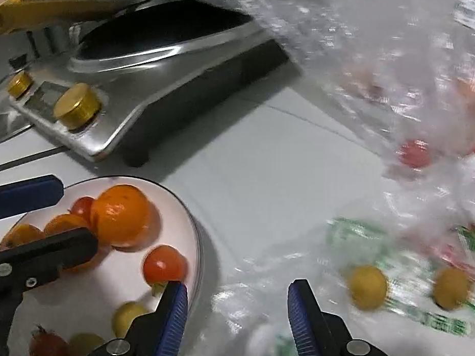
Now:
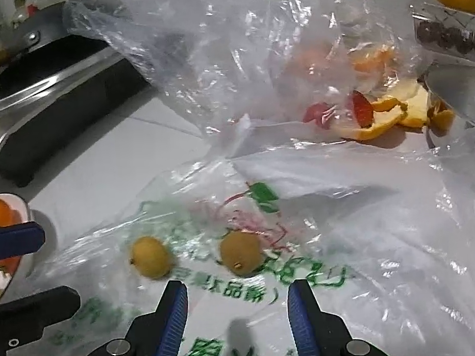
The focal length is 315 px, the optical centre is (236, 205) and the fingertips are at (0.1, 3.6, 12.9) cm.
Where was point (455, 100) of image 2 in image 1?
out of view
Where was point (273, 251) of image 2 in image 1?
out of view
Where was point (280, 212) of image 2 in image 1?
out of view
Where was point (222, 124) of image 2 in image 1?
[401, 144]
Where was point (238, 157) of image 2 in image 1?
[459, 196]
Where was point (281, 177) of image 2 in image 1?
out of view
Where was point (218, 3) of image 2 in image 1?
[414, 18]
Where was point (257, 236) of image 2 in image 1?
[466, 274]
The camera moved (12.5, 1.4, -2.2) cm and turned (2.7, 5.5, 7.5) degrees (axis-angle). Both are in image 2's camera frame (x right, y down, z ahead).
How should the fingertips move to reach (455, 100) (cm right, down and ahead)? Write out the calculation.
Match in image 1: out of view, so can't triangulate
Depth by eye ≈ 19.7 cm
Right of the camera ≈ 17.5 cm
Down from the camera ≈ -8.4 cm
From the fingertips = (right, down, depth) - fingertips = (17.5, -8.4, 19.7) - (0.1, 3.6, 12.9) = (17.4, -12.0, 6.8) cm
Between the fingers? no
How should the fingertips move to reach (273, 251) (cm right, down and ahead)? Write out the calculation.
Match in image 1: out of view, so can't triangulate
Depth by eye ≈ 19.0 cm
Right of the camera = (x - centre x) * depth / focal length = (273 - 236) * 19.0 / 315 = 2.2 cm
Down from the camera = (y - centre y) * depth / focal length = (251 - 205) * 19.0 / 315 = 2.8 cm
From the fingertips = (right, down, depth) - fingertips = (2.2, 2.8, 19.0) - (0.1, 3.6, 12.9) = (2.1, -0.8, 6.1) cm
Between the fingers? no
